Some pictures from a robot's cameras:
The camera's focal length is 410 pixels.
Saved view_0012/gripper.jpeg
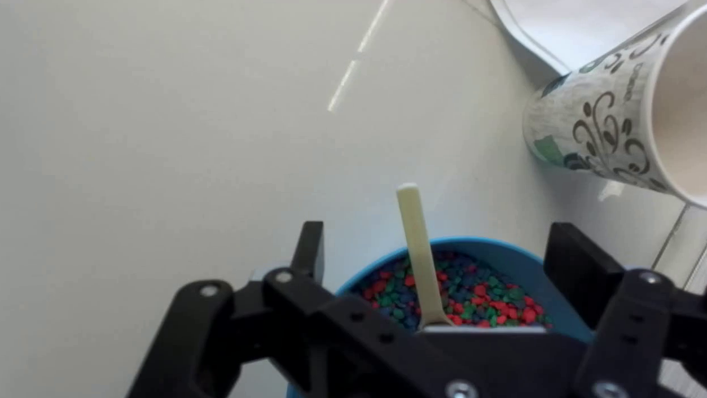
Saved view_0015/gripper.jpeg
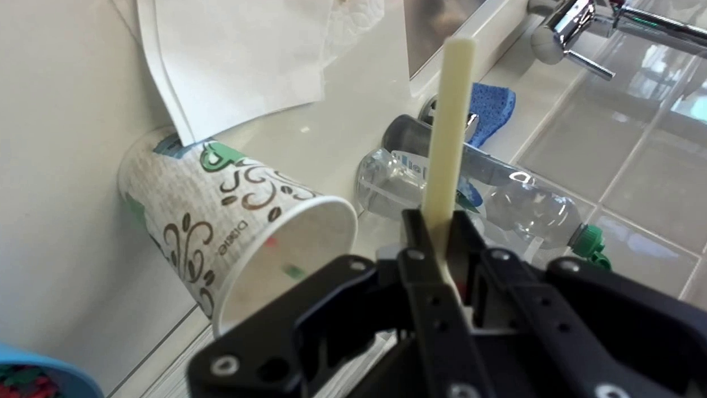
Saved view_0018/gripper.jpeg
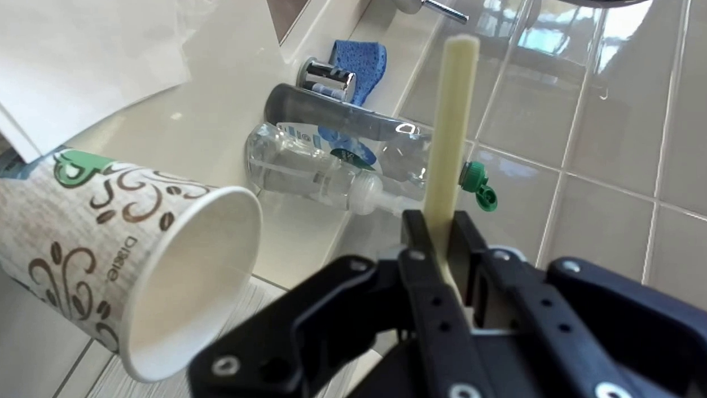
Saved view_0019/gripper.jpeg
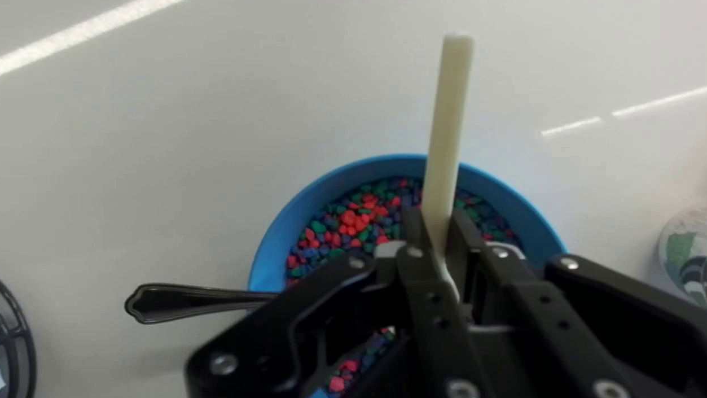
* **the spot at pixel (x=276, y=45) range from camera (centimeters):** 28.2
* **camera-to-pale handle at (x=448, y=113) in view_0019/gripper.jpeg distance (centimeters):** 14.3
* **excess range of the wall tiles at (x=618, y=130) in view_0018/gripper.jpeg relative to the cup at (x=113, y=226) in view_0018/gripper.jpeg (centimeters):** 32.8
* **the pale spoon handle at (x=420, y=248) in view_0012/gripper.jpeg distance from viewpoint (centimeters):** 18.5
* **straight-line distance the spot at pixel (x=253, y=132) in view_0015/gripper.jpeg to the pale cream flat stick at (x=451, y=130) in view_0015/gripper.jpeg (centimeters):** 17.5
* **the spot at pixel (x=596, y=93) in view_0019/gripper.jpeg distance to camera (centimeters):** 24.9
